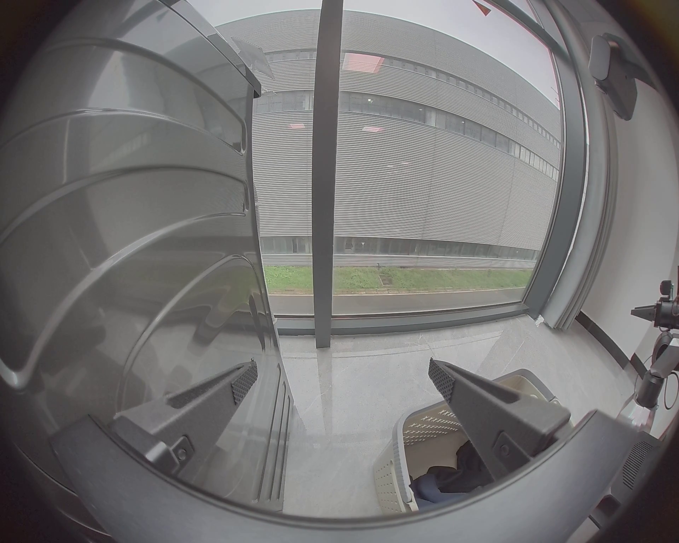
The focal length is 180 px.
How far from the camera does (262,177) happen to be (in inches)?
23.27

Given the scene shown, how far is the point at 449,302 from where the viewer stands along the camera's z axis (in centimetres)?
94.0

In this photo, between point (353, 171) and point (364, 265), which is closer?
point (353, 171)

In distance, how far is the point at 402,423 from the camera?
22.3 centimetres

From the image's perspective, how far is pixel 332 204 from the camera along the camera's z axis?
1.743 feet

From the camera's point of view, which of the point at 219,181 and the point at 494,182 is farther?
the point at 494,182

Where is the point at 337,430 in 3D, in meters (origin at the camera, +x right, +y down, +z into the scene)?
(-0.006, 0.498, 0.464)

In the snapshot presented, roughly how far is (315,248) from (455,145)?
711 mm

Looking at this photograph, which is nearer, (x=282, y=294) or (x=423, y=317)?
(x=282, y=294)

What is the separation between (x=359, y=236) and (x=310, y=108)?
1.668 feet

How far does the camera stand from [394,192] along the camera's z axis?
0.672 metres

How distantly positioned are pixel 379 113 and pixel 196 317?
786 millimetres

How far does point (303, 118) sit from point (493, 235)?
101.6 cm

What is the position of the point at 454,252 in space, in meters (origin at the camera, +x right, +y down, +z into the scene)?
(0.561, -0.093, 0.803)

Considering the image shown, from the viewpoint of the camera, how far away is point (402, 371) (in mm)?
673

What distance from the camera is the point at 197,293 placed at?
0.140 m

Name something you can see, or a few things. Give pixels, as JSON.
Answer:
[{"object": "basket", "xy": [404, 453]}]

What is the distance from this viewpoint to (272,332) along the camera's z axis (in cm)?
36.3
